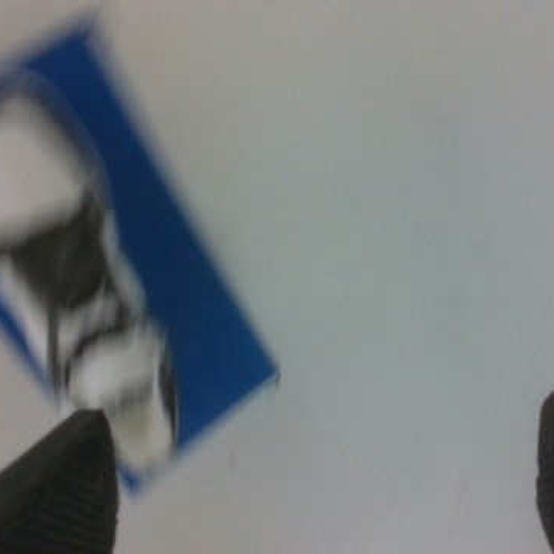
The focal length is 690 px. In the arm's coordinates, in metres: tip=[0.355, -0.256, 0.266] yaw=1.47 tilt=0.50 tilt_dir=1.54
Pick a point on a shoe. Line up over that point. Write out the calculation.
Shoe: at (30, 199)
Going straight down, the gripper lands at: (97, 219)
Gap right in the image: about -0.023 m
Gap up in the image: about 0.012 m
Image right, in the arm's axes = (cos(yaw), sin(yaw)) = (cos(1.47), sin(1.47)) = (0.101, 0.995)
Image up, in the arm's axes = (-sin(yaw), cos(yaw)) = (-0.995, 0.101)
Move = gap right * image right + gap up * image up = -0.023 * (0.101, 0.995) + 0.012 * (-0.995, 0.101) = (-0.014, -0.022) m
Target = tip + move = (0.355, -0.256) + (-0.014, -0.022) = (0.341, -0.278) m
Length of the move = sqrt((-0.014)^2 + (-0.022)^2) = 0.026 m
Lined up to begin with (within 0.02 m)? 0.026 >= 0.02, so no
